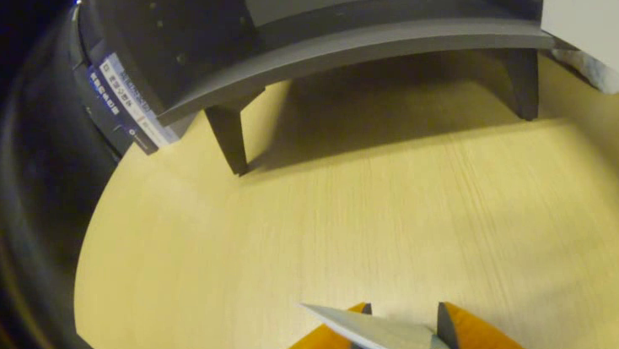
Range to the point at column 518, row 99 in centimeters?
21.5cm.
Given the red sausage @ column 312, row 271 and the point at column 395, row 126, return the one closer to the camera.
I can't answer that: there isn't a red sausage in the photo.
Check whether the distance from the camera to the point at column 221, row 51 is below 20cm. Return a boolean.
False
